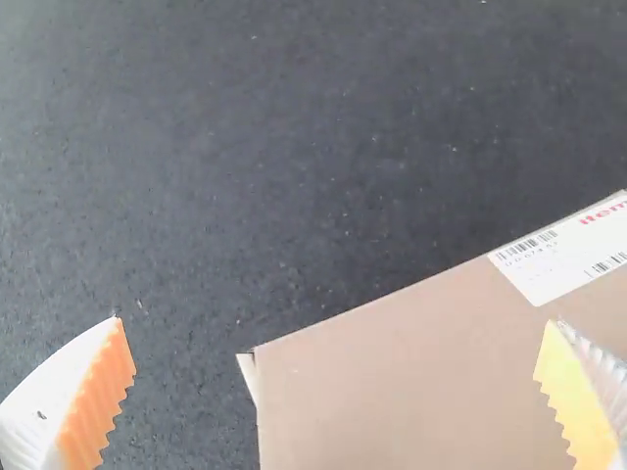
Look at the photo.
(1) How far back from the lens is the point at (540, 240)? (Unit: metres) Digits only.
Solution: 0.193
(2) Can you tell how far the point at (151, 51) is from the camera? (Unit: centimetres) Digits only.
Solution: 33.8
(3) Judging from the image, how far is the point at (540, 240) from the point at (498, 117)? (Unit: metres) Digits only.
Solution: 0.133
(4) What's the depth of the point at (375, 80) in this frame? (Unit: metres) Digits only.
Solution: 0.315
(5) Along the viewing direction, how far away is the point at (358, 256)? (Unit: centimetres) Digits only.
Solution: 29.0
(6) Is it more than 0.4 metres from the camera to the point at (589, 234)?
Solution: no
